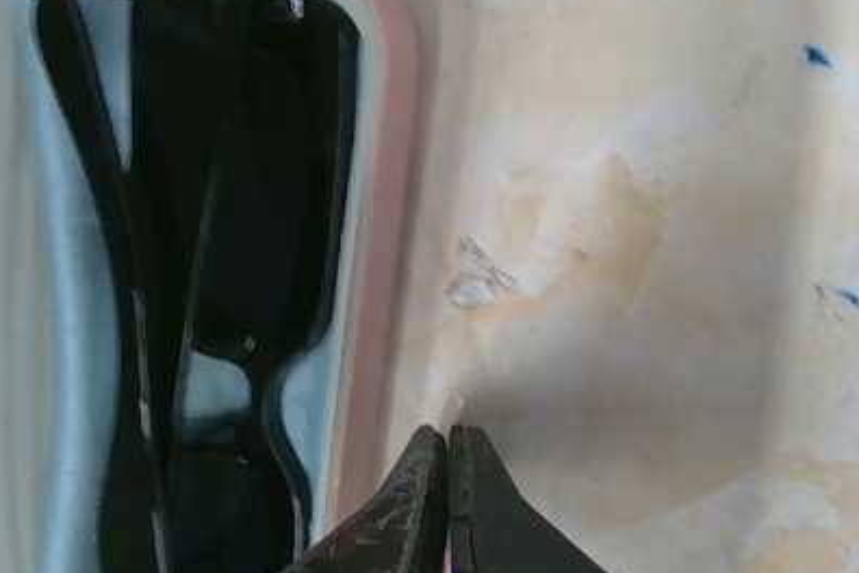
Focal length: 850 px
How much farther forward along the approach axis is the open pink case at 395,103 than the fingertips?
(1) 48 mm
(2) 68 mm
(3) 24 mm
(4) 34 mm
4
